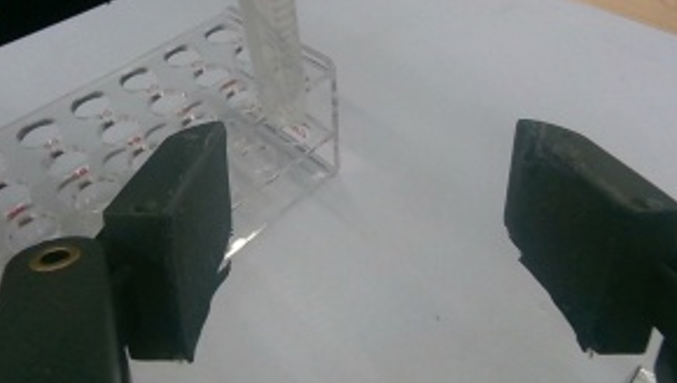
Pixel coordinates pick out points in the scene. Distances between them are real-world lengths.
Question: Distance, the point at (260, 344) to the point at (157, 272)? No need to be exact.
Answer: Approximately 15 cm.

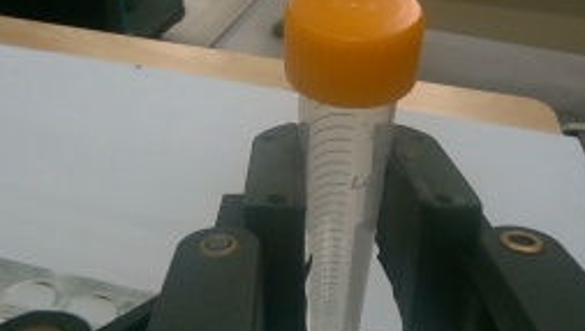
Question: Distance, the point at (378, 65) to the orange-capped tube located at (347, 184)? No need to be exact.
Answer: Approximately 2 cm.

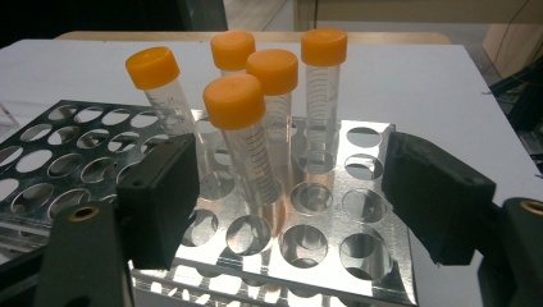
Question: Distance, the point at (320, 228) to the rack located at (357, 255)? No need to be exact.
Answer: Approximately 2 cm.

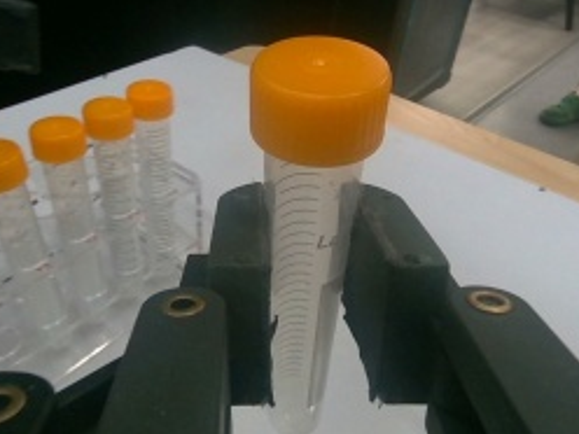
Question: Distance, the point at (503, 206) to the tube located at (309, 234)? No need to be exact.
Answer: Approximately 34 cm.

